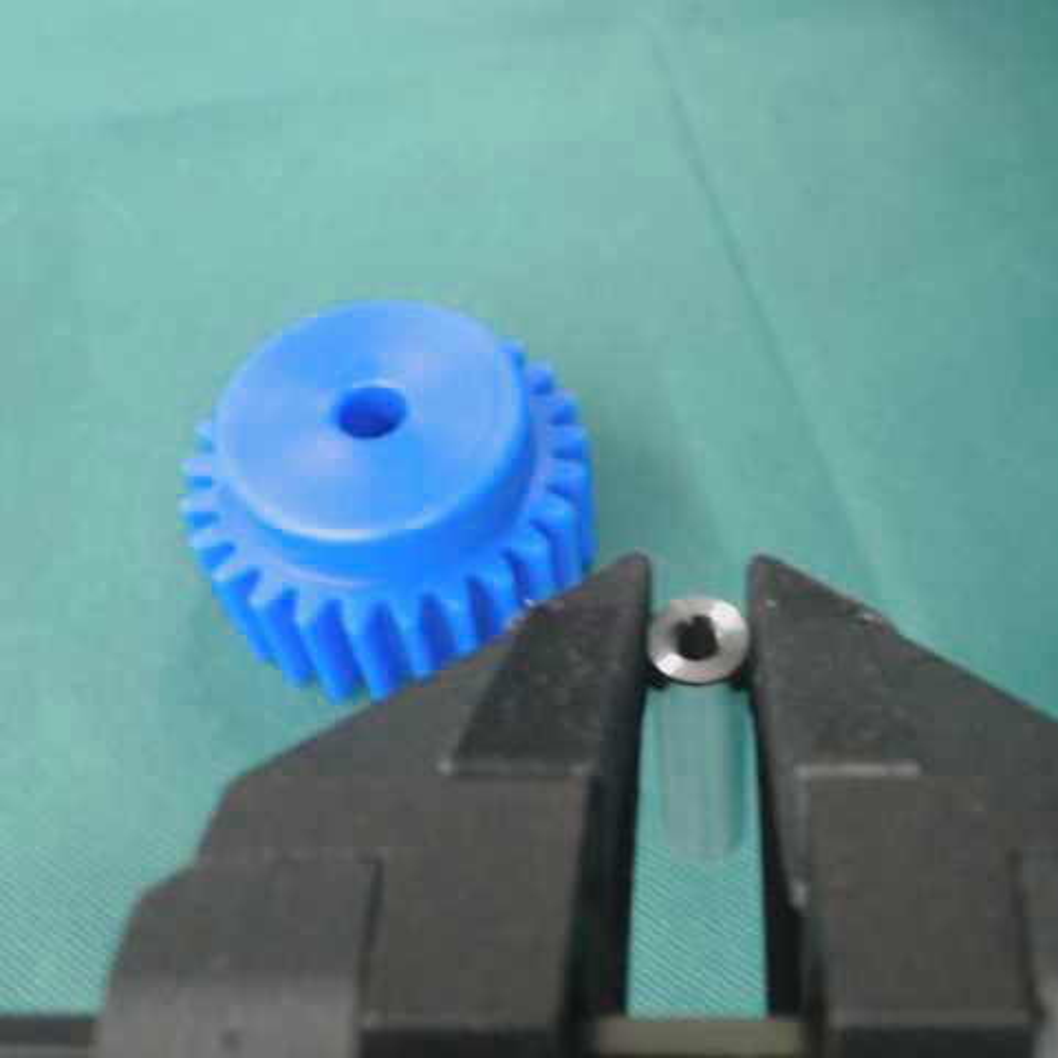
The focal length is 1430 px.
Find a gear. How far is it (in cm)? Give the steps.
Pixel: (389, 474)
Endpoints: (219, 595), (552, 376)
Apparent size = √((552 − 219)² + (595 − 376)²) = 399 px
Real size ≈ 7.9 cm
Depth = focal length × real size / apparent size = 1430 × 7.9 / 399 = 28.3 cm
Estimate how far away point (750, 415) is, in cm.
32.6
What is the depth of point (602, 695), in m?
0.111
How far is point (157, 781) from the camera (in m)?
0.274
